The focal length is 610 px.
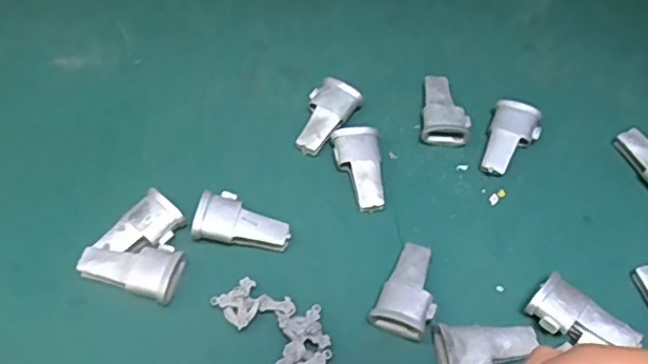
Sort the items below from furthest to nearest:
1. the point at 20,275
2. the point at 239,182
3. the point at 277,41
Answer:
the point at 277,41 > the point at 239,182 > the point at 20,275

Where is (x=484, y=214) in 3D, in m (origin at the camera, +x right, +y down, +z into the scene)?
(0.116, 0.023, 0.440)

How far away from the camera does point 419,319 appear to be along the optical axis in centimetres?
37.4

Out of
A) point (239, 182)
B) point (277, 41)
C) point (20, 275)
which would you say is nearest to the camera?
point (20, 275)

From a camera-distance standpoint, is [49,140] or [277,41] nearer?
[49,140]

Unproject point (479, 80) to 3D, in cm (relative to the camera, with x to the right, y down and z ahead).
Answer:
(12.9, -8.4, 50.7)

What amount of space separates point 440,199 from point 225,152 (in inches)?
6.43

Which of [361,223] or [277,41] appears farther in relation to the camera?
[277,41]

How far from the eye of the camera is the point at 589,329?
0.375 m

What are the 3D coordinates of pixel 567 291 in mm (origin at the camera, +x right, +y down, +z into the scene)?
(155, 70, 388)

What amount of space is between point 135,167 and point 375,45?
0.225 metres

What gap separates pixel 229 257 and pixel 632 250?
28.0 centimetres

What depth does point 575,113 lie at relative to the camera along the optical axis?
1.628ft

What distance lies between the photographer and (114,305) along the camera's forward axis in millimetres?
388

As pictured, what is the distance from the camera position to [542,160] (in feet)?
1.520

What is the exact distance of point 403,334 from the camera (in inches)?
15.10

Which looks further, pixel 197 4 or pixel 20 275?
pixel 197 4

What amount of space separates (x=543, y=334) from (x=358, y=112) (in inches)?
8.37

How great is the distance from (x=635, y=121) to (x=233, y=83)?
0.328m

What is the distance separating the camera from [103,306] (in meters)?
0.388

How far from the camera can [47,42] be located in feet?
1.663

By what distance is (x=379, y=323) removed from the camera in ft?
1.260

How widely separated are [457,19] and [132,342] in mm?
382
